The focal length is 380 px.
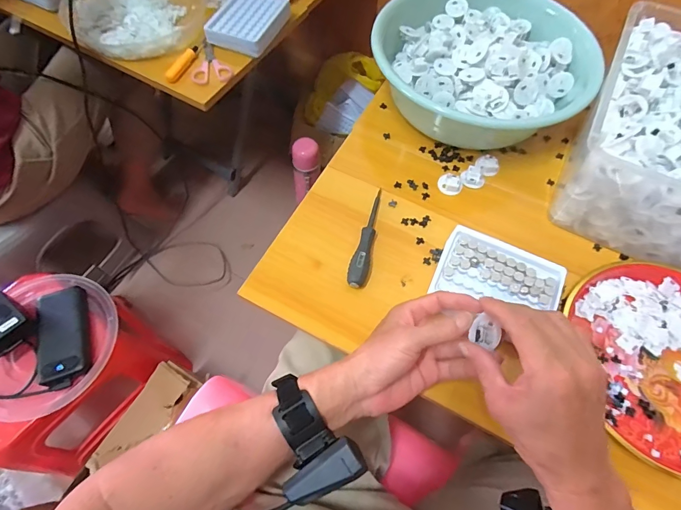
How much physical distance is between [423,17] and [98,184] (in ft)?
2.634

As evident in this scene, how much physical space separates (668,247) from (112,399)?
918mm

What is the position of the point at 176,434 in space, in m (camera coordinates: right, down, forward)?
(-0.137, 0.150, 0.315)

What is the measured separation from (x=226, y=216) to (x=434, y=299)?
31.32 inches

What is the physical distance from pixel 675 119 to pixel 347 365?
0.434 m

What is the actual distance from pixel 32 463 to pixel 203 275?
51.1 cm

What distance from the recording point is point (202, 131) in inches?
42.99

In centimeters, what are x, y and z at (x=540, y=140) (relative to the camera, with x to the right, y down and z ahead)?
(28.3, -16.2, 53.3)

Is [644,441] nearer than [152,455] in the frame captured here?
No

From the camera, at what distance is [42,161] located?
595 mm

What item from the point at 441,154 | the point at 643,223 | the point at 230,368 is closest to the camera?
the point at 643,223

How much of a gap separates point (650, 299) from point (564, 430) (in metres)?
0.268

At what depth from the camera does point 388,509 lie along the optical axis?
0.407 metres

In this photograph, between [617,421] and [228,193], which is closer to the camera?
[617,421]

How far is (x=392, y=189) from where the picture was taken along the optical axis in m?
0.500

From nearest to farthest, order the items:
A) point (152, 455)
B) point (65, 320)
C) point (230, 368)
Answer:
point (152, 455), point (65, 320), point (230, 368)

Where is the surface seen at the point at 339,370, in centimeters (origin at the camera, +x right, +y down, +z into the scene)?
(-0.1, 10.4, 33.8)

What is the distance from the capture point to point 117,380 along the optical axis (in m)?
0.737

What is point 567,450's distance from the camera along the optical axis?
26.3cm

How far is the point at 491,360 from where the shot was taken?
1.025 feet

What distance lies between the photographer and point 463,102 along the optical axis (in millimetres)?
495

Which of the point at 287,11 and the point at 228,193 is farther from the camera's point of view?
the point at 228,193

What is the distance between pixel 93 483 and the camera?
285 mm
